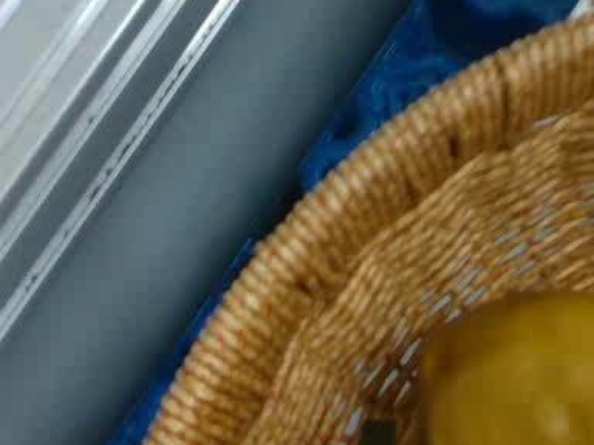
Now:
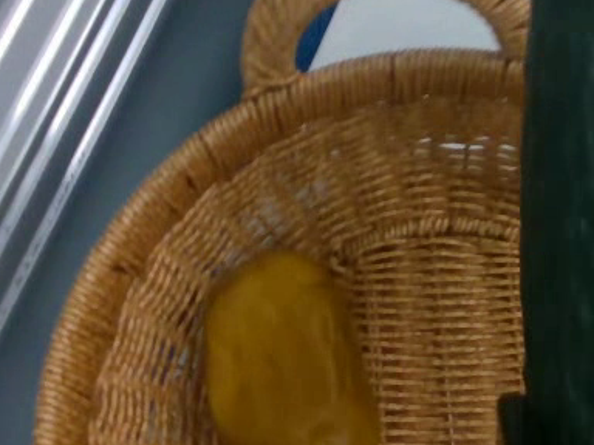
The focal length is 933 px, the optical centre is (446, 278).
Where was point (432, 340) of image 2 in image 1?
out of view
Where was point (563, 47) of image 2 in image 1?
out of view
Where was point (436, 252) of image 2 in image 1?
out of view
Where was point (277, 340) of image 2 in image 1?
out of view
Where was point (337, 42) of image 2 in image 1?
out of view
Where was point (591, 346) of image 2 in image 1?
out of view
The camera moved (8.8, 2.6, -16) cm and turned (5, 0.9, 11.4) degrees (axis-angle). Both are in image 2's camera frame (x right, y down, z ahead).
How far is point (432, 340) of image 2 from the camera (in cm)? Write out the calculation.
Match in image 1: out of view, so can't triangulate
Estimated depth ≈ 37.8 cm
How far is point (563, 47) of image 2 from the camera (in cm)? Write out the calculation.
Match in image 1: out of view, so can't triangulate
Estimated depth ≈ 14.4 cm
